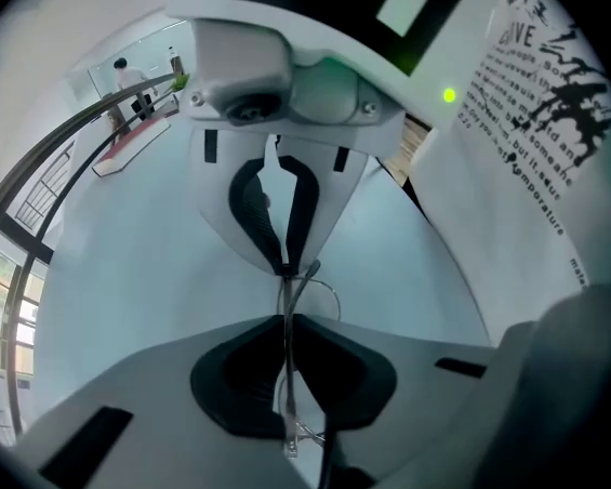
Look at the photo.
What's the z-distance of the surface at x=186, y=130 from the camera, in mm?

363 mm, roughly.

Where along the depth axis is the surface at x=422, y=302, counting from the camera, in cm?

It's roughly 14.8 cm from the lens.

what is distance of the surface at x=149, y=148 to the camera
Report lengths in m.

0.320 m from the camera.

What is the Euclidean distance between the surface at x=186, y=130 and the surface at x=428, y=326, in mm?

695 mm or so.

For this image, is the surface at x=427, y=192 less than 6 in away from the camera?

Nope.

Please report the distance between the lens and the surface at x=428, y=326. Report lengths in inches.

Roughly 5.3 in.

